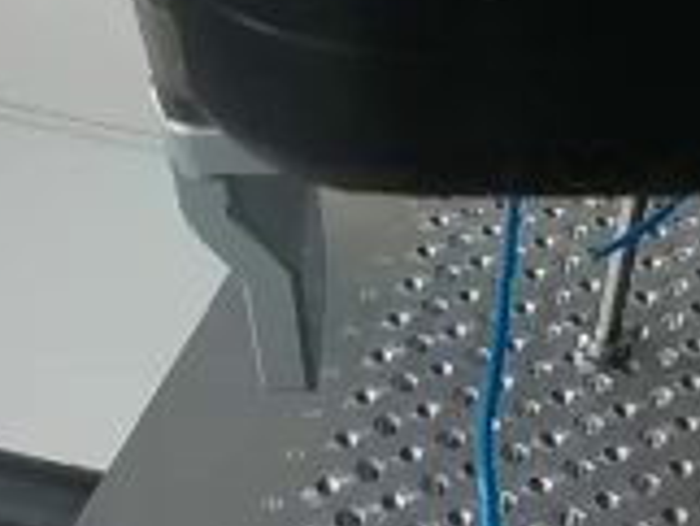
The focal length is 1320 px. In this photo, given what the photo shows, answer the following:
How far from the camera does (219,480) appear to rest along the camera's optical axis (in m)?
0.388

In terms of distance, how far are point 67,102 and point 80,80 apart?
0.046 meters

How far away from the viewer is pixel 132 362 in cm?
145.3

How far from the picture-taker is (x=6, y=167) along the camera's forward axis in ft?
5.657

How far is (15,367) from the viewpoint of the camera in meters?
1.446

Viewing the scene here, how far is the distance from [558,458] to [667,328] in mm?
78

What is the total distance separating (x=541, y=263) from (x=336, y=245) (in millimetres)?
74

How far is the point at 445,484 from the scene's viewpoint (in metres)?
0.390

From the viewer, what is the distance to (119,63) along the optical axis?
1.686 meters

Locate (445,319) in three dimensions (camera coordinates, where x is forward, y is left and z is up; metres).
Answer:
(0.448, -0.033, -0.019)

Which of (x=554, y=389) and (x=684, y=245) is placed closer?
(x=554, y=389)

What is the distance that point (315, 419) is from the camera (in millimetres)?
409

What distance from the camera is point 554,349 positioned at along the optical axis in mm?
438

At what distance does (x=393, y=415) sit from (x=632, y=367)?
0.084m

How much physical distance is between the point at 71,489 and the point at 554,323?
0.167m

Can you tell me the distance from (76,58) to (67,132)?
0.125m

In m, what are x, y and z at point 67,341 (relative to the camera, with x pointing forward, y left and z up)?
(1.475, 0.308, -0.086)

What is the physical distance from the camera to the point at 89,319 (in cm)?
150.4

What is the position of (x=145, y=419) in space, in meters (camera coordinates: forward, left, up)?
(0.407, 0.062, -0.048)
